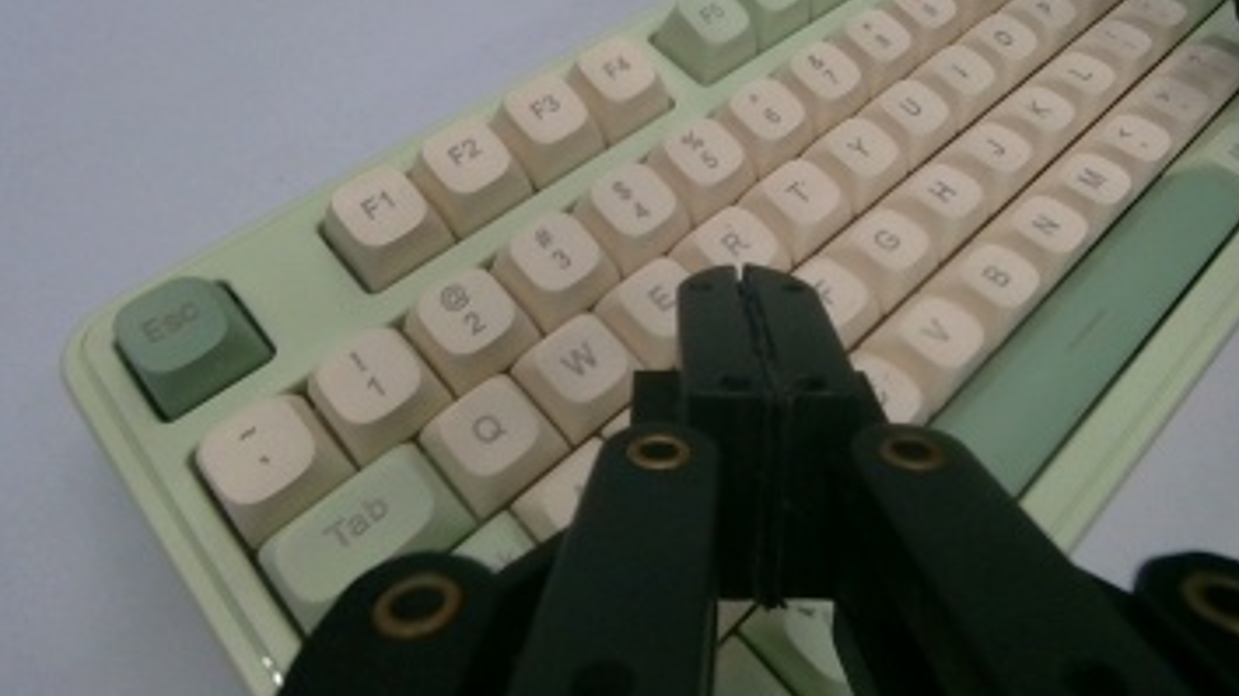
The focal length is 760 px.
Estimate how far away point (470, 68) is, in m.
0.21
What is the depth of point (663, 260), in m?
0.14
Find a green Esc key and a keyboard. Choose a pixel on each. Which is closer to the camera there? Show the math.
Green Esc key: pixel (190, 344), depth ≈ 12.1 cm
Keyboard: pixel (960, 113), depth ≈ 17.3 cm
Depths: 12.1 < 17.3
Closer to the camera: green Esc key
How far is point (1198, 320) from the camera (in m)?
0.15
